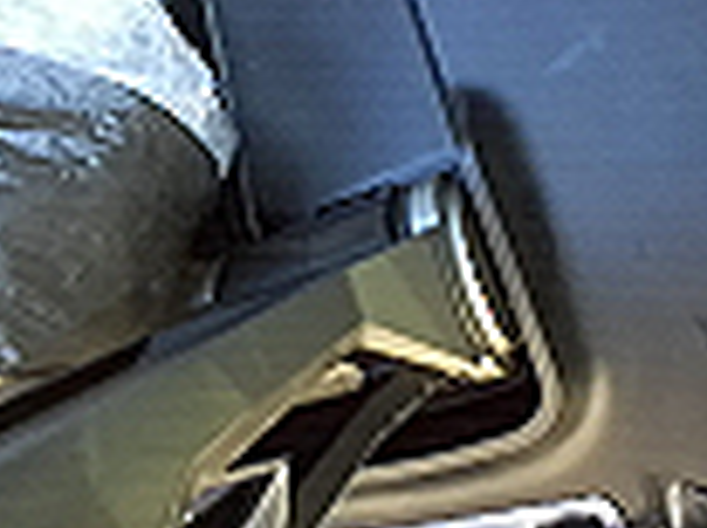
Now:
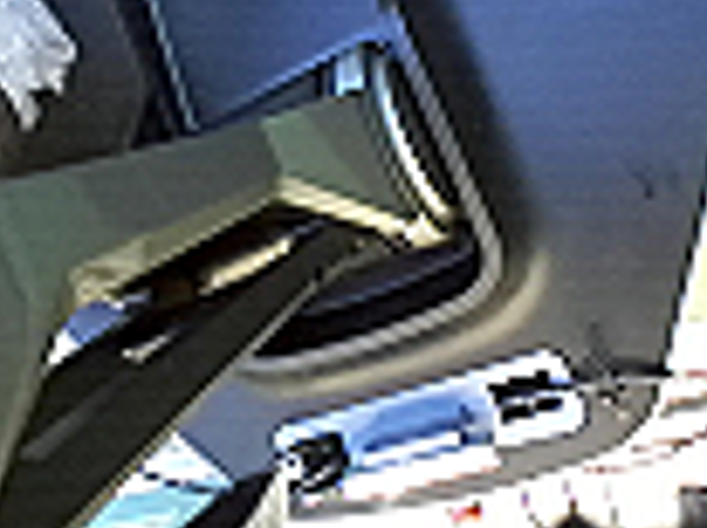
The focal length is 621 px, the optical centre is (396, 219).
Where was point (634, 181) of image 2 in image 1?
[699, 332]
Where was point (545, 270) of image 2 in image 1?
[603, 415]
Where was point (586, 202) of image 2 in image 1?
[649, 350]
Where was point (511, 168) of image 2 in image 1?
[574, 308]
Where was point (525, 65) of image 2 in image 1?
[594, 209]
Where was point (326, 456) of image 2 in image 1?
out of view
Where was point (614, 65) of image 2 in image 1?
[683, 217]
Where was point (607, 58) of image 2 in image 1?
[677, 210]
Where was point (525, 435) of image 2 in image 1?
out of view
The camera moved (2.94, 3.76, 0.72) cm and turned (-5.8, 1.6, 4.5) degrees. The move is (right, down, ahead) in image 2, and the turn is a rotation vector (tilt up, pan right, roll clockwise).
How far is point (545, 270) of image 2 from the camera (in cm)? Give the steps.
Same point in image 1: (603, 415)
Lens distortion: small
Without the rotation = (603, 415) rotated by (5.8, -1.6, -4.5) degrees = (591, 331)
Shift in y = 331 − 270 = 61 px
Pixels from centre = 331 − 219 = 112 px
Depth = (focal length × move down − pixels from centre × move ahead) ÷ shift = (621 × 3.76 − 112 × 0.72) ÷ 61 = (2334.96 − 80.64) ÷ 61 = 2254.32 ÷ 61 = 37.0 cm
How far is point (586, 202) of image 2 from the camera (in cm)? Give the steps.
Same point in image 1: (649, 350)
Lens distortion: small
Without the rotation = (649, 350) rotated by (5.8, -1.6, -4.5) degrees = (632, 266)
Shift in y = 266 − 202 = 64 px
Pixels from centre = 266 − 219 = 47 px
Depth = (focal length × move down − pixels from centre × move ahead) ÷ shift = (621 × 3.76 − 47 × 0.72) ÷ 64 = (2334.96 − 33.84) ÷ 64 = 2301.12 ÷ 64 = 36.0 cm
